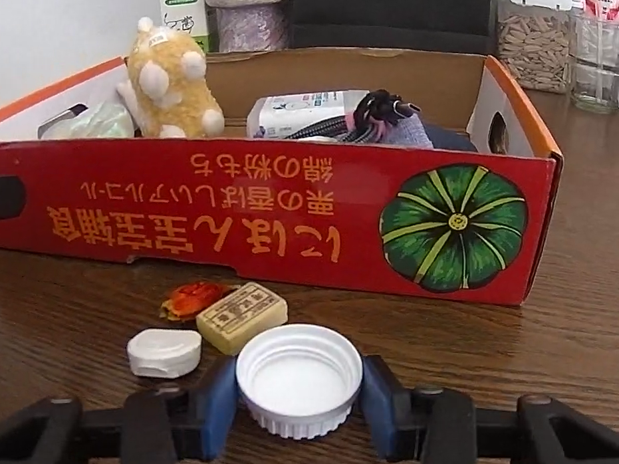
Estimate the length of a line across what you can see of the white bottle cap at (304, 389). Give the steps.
Real size: about 3.6 cm
Opposite edges: (289, 324), (315, 437)
Size in pixels = sqrt((315 - 289)^2 + (437 - 324)^2) = 116 px
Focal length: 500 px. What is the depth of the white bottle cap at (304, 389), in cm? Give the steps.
Distance = focal length * real size / size in pixels = 500 * 3.6 / 116 = 15.5 cm
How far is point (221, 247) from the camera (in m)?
0.224
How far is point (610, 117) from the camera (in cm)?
46.5
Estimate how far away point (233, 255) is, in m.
0.225
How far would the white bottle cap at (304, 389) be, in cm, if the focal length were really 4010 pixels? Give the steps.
Distance = focal length * real size / size in pixels = 4010 * 3.6 / 116 = 124.4 cm
